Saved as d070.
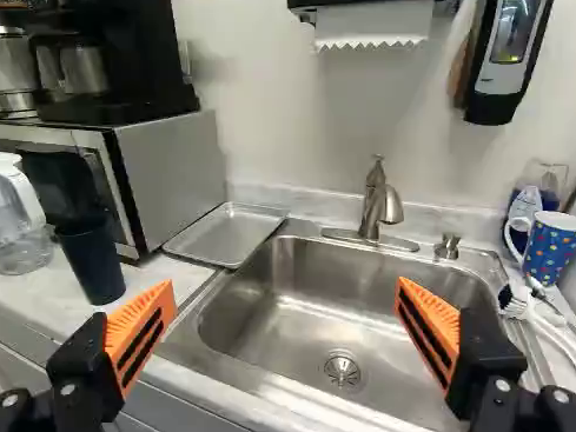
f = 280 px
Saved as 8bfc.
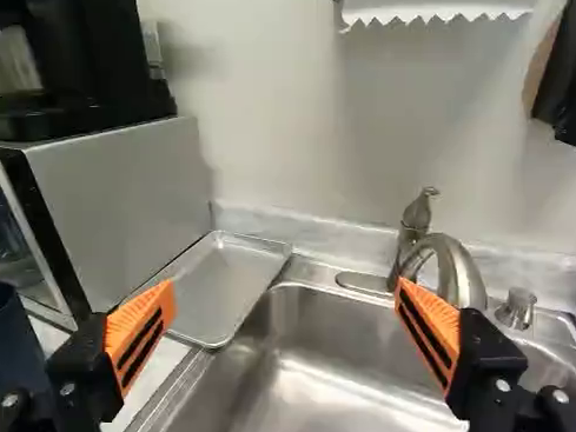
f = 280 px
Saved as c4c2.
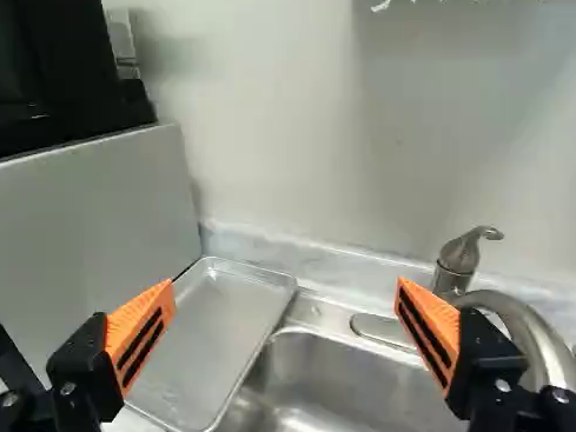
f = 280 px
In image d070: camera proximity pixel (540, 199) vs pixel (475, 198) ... Pixel (540, 199).
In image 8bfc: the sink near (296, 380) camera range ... 57.5 centimeters.
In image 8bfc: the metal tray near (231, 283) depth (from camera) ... 56.6 centimeters.
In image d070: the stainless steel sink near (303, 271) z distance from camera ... 76.2 centimeters.
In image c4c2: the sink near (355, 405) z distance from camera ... 47.6 centimeters.
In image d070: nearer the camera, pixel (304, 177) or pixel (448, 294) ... Pixel (448, 294).
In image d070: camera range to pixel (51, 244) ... 65.5 centimeters.
